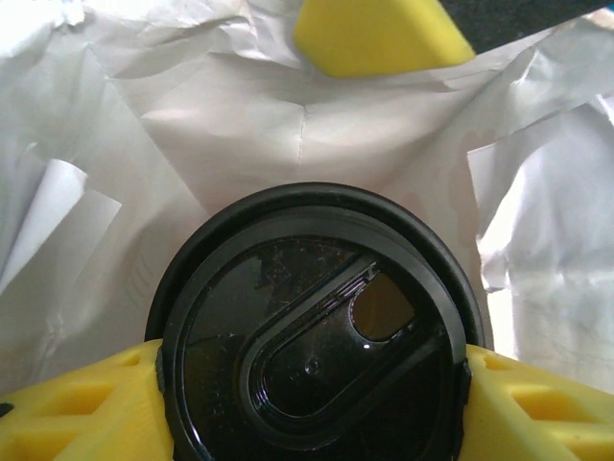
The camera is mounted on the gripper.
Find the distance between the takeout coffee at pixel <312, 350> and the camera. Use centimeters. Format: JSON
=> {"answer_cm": 8.4}
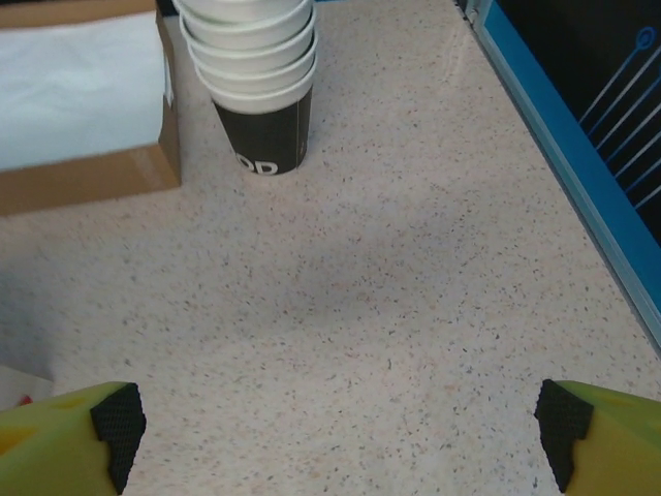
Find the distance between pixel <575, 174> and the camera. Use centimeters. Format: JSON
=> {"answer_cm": 39.5}
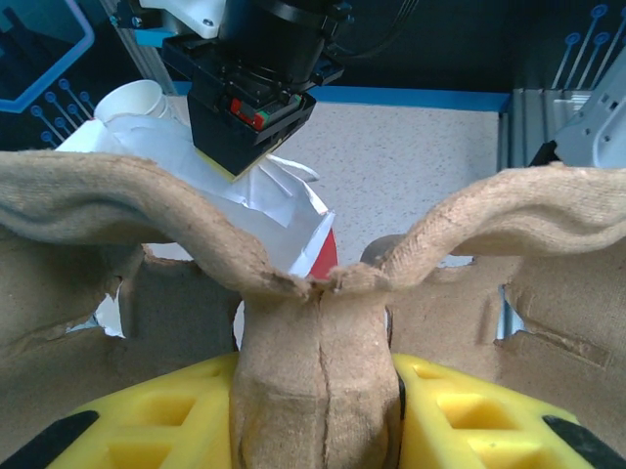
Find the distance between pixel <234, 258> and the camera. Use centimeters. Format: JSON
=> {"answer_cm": 6.3}
